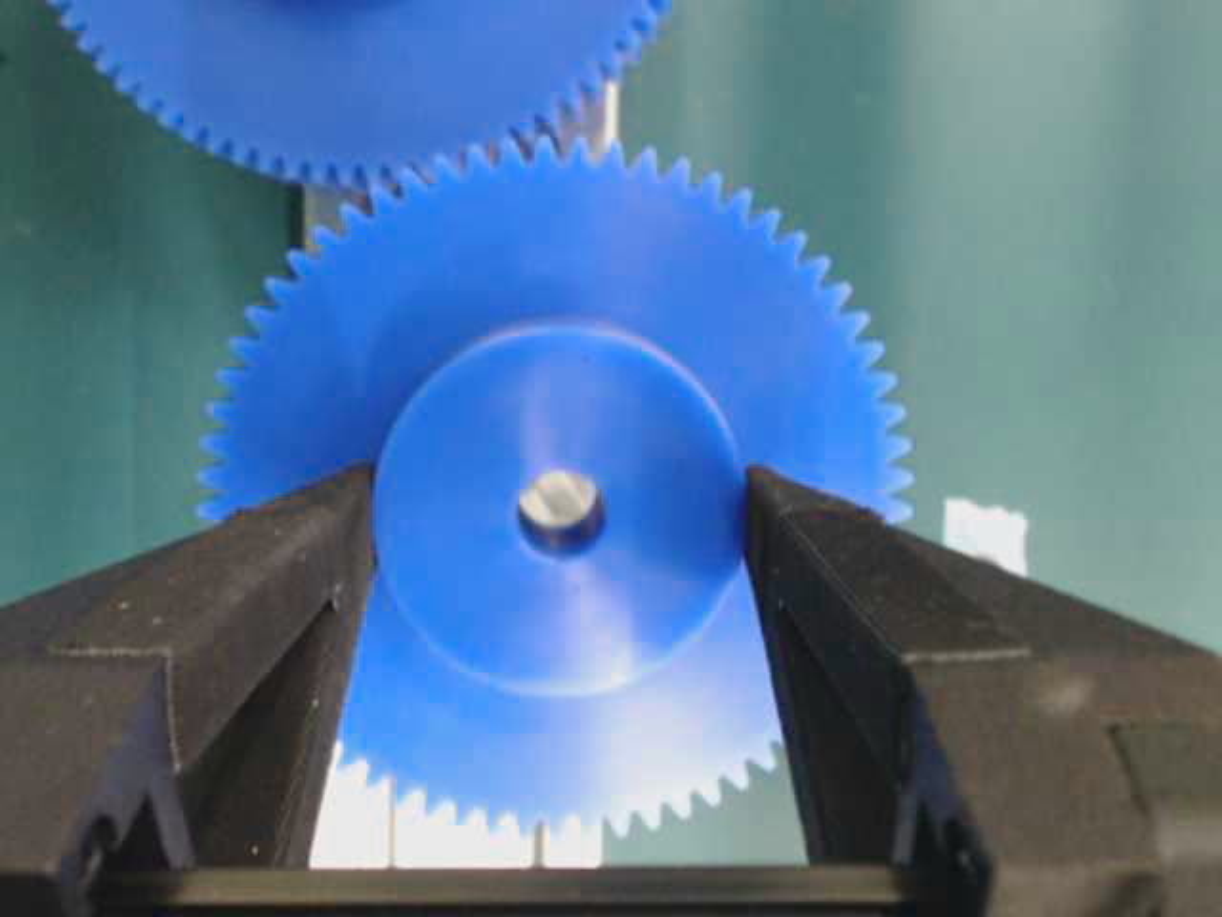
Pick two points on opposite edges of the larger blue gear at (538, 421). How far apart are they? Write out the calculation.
True size ≈ 8.9 cm
Opposite edges: (406, 199), (744, 765)
Size in the image = √((744 − 406)² + (765 − 199)²) = 659 px
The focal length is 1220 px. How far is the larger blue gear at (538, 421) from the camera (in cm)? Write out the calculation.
Distance from the camera = focal length × true size / size in the image = 1220 × 8.9 / 659 = 16.5 cm
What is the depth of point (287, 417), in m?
0.16
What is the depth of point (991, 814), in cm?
7.1
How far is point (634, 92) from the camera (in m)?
0.23
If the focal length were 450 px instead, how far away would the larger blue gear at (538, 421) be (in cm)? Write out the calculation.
Distance from the camera = focal length × true size / size in the image = 450 × 8.9 / 659 = 6.1 cm
